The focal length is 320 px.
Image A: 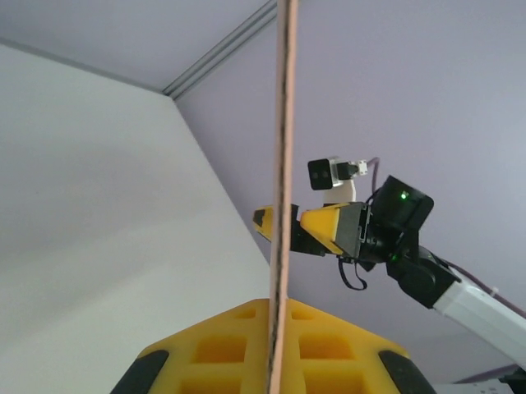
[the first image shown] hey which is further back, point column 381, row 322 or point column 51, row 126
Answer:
point column 381, row 322
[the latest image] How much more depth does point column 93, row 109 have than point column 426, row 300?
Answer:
20 cm
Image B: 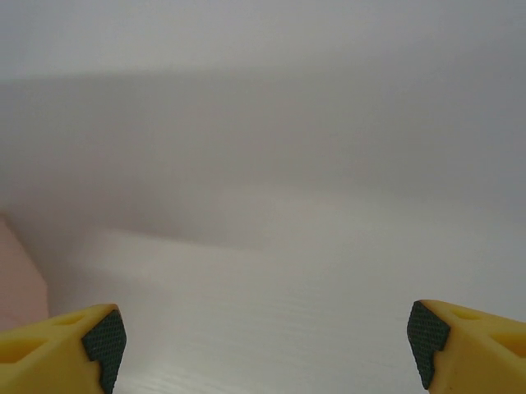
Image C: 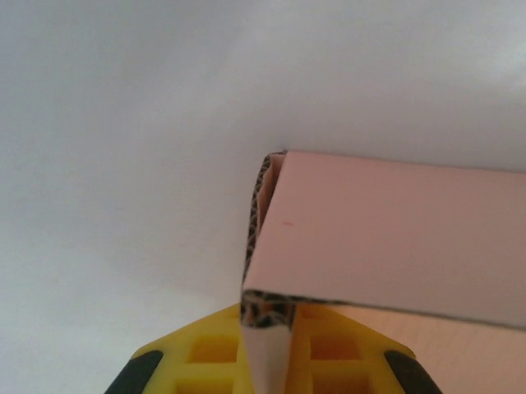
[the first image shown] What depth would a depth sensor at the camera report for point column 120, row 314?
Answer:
41 cm
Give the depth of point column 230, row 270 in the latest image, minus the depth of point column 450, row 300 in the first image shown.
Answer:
-28 cm
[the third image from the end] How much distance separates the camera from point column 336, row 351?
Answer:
7 cm
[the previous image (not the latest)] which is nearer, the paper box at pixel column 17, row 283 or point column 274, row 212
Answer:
point column 274, row 212
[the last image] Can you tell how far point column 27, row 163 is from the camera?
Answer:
9 cm
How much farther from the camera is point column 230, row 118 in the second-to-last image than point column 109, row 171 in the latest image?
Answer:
15 cm
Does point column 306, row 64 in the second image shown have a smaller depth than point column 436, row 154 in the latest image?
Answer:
no
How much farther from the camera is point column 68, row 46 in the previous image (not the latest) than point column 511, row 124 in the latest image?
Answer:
23 cm
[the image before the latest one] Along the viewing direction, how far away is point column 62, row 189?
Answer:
26 cm
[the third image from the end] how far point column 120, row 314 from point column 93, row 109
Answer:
38 cm
